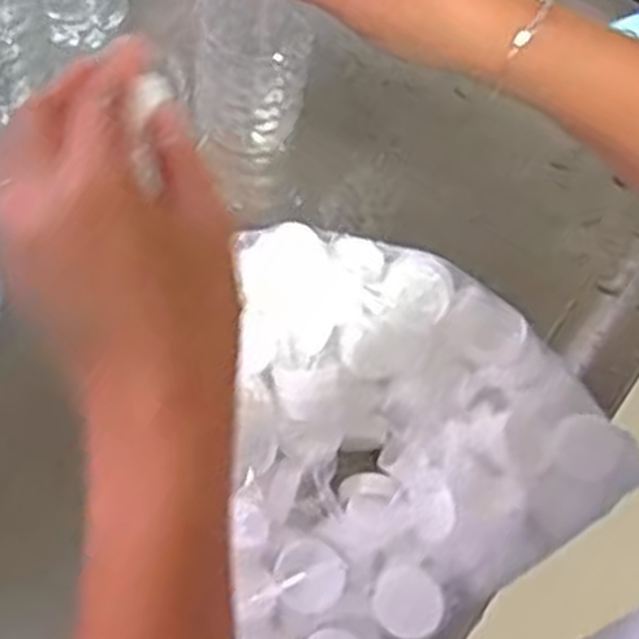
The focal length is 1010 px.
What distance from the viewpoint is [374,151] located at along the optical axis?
598 millimetres

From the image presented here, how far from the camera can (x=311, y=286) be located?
493 millimetres

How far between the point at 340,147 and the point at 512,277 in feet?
0.410

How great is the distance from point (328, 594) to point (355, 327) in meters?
0.123

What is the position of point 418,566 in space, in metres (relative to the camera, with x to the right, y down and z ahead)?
(0.044, 0.112, 0.475)

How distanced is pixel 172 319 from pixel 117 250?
27 millimetres

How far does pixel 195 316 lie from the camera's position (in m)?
0.318

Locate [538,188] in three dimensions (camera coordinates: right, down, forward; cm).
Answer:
(12.6, -7.7, 59.8)

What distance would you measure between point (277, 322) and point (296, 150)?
148 mm

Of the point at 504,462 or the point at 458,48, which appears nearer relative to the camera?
the point at 458,48

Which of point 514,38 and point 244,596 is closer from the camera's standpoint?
point 514,38

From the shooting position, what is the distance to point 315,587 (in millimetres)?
455

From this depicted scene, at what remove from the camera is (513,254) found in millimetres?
587

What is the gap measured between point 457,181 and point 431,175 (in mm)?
16

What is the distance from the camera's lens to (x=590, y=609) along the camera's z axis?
1581 mm

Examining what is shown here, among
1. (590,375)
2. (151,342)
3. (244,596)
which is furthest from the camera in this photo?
(590,375)

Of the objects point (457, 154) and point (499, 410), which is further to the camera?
point (457, 154)

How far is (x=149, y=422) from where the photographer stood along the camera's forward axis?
308 millimetres

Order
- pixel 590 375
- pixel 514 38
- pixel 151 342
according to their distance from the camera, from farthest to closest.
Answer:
pixel 590 375
pixel 514 38
pixel 151 342

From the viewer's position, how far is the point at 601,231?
0.589 m

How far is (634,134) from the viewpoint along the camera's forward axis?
0.418 metres

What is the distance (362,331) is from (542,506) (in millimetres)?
115

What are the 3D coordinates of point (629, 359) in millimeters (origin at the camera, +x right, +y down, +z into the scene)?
(164, 21, 560)
